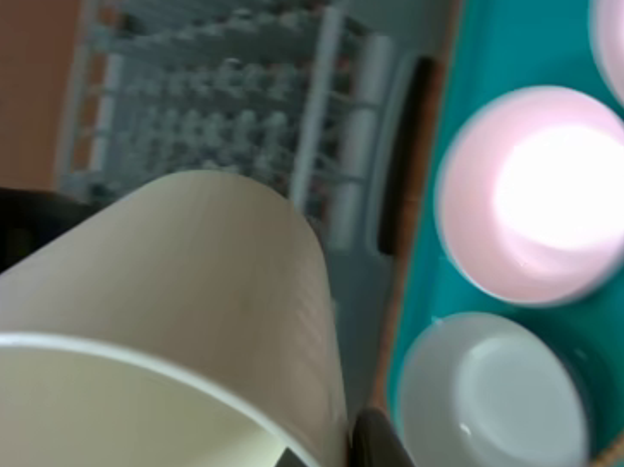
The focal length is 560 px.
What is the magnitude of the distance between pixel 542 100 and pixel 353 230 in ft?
0.501

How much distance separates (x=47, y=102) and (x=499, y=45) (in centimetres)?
72.0

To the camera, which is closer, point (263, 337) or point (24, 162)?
point (263, 337)

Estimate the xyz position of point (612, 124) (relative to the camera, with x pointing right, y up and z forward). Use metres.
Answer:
(0.158, 0.057, 0.283)

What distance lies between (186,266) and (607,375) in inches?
11.74

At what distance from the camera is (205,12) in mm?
616

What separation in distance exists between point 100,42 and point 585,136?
62.0cm

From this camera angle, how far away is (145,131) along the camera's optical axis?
714 millimetres

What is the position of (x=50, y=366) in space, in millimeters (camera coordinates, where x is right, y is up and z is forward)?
(-48, -25, 105)

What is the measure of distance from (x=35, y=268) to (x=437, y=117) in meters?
0.372

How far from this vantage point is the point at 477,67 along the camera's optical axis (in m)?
0.385

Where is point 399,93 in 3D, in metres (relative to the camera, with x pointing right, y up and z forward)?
(0.063, 0.100, 0.395)

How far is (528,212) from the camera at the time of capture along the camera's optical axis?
0.336m

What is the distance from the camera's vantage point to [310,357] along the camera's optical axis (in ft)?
0.252

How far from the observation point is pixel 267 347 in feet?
0.233

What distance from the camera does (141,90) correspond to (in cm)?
72.5

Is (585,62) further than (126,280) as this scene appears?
Yes

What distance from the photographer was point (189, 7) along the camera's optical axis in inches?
25.15

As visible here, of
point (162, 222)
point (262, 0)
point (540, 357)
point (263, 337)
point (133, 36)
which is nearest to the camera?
point (263, 337)

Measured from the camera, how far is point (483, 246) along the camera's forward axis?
342 mm

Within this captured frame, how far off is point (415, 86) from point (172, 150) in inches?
13.70

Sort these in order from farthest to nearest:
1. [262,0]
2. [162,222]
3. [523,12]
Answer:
1. [262,0]
2. [523,12]
3. [162,222]

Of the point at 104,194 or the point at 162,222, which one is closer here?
the point at 162,222
